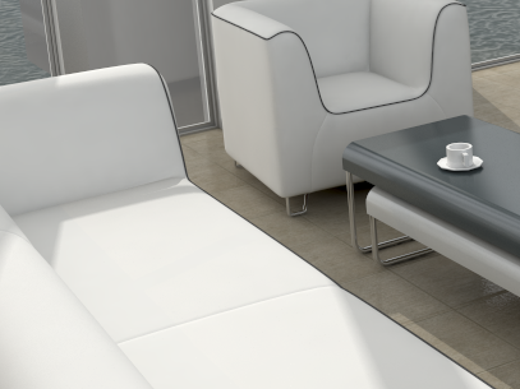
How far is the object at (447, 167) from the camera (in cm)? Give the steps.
Edges: (436, 164), (483, 162)
Physical size ~ 13.8 cm
Size in pixels = sqrt((483 - 436)**2 + (164 - 162)**2) = 47 px
Focal length ~ 1130 px
Depth = focal length * physical size / size in pixels = 1130 * 13.8 / 47 = 331.8 cm
